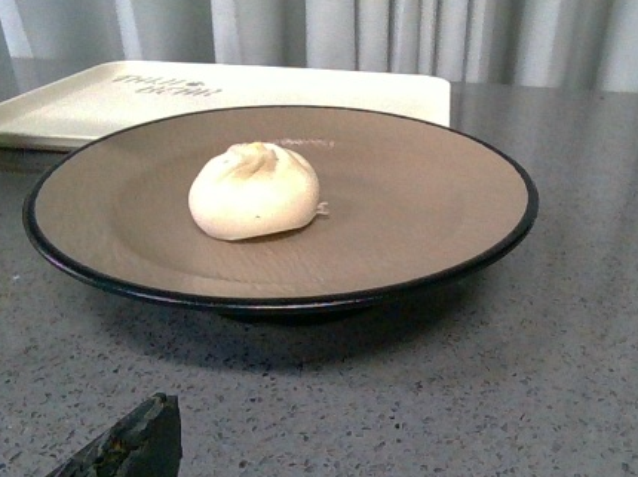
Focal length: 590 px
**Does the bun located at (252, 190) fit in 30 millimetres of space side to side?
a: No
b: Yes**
a

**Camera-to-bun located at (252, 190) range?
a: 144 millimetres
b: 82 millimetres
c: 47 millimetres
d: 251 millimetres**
d

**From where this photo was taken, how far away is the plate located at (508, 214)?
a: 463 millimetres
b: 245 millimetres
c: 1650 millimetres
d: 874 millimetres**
b

